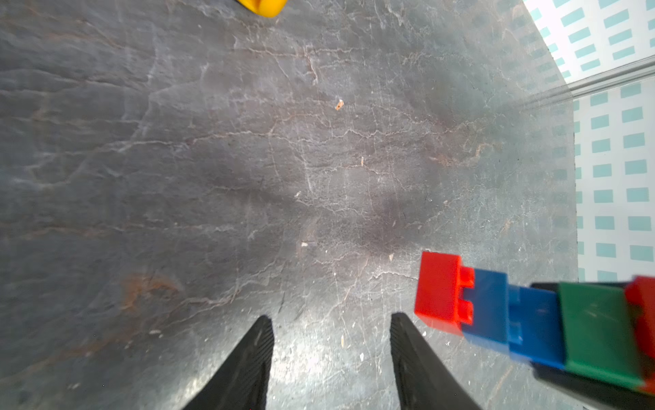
in-plane offset from the gripper axis to the blue lego brick at 535,336 - 9.5 cm right, then 1.2 cm down
lateral gap from the jaws to the red lego brick at 442,309 - 5.4 cm right
gripper advance to level with the red lego brick at 442,309 - 1.3 cm
side shift to align with the green brick at 599,335 - 10.8 cm right
